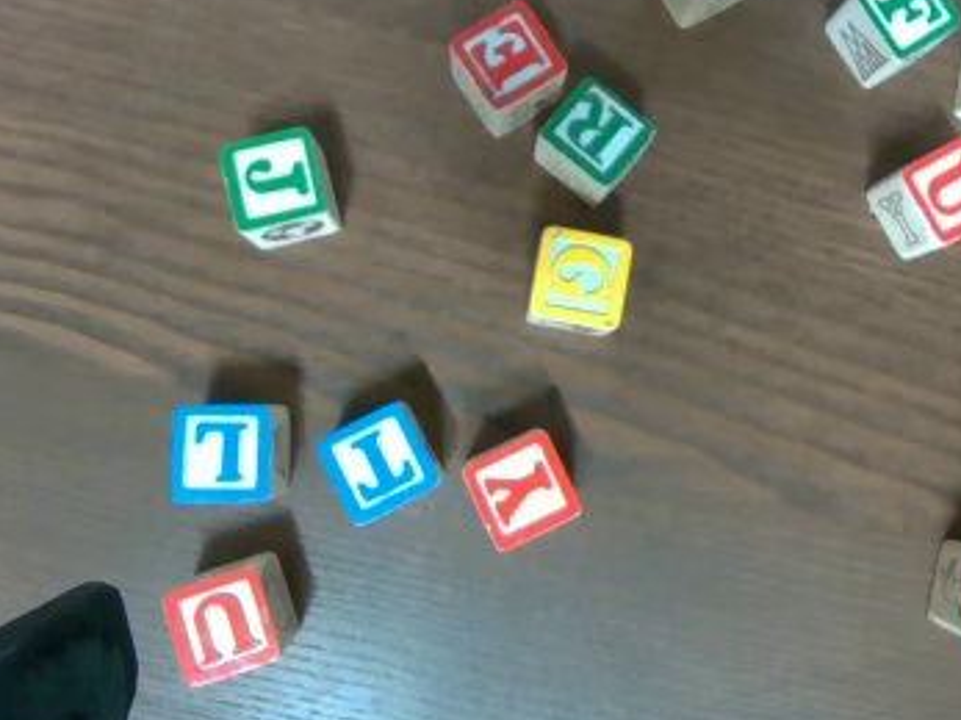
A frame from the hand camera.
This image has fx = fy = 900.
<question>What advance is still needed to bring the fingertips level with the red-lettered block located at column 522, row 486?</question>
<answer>~164 mm.</answer>
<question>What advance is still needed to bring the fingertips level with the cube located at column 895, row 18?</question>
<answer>~255 mm.</answer>
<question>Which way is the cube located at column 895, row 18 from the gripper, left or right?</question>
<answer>Right.</answer>
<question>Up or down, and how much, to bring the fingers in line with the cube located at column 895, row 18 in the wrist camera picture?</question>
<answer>30 mm up.</answer>
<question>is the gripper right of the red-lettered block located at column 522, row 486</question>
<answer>Yes.</answer>
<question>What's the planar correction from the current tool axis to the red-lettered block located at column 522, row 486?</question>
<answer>10 mm left, then 101 mm down.</answer>
